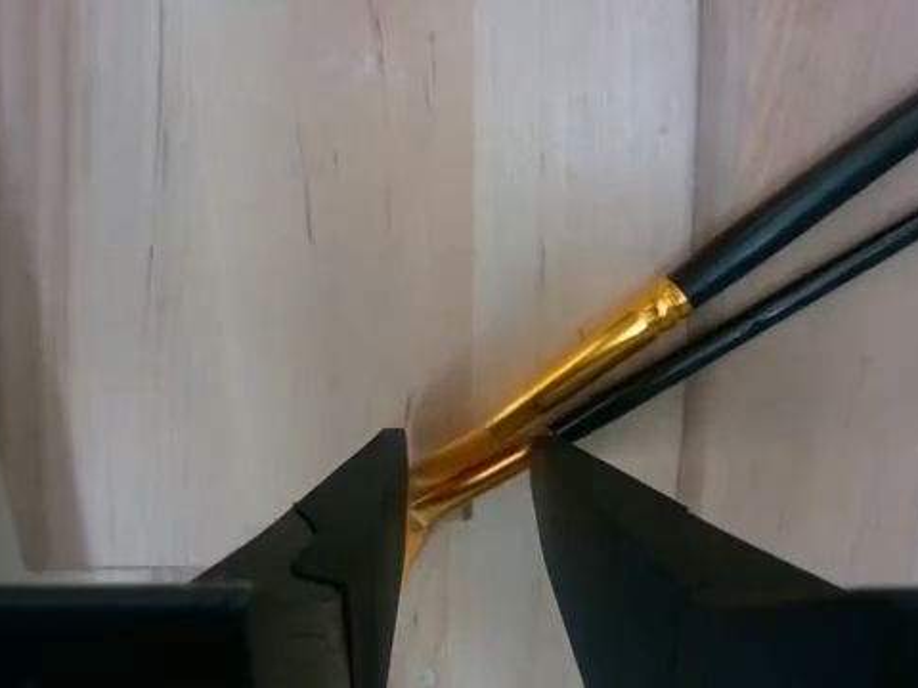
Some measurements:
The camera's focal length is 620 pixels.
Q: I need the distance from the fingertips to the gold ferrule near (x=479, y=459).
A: 0.2cm
